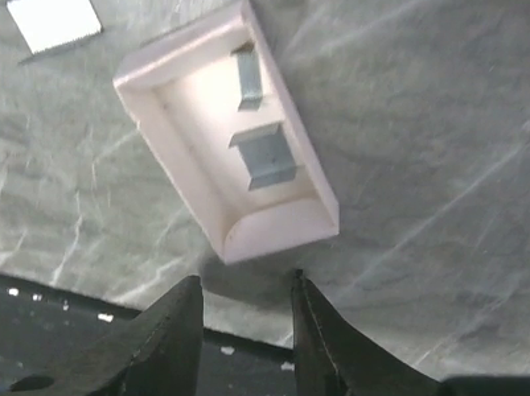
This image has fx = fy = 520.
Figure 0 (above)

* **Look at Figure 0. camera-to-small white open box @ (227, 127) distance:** 12 cm.
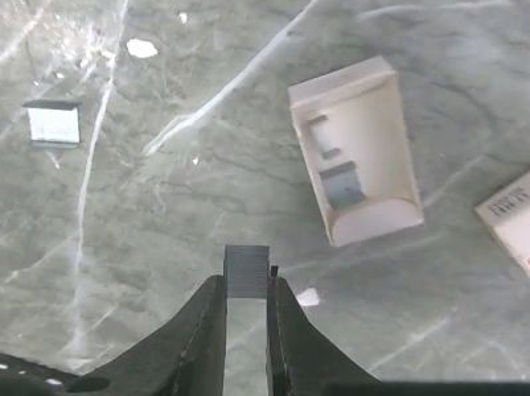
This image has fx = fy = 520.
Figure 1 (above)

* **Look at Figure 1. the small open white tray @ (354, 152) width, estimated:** 3 cm.
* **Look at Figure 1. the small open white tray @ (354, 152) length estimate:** 6 cm.
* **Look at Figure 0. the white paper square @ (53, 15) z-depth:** 11 cm.
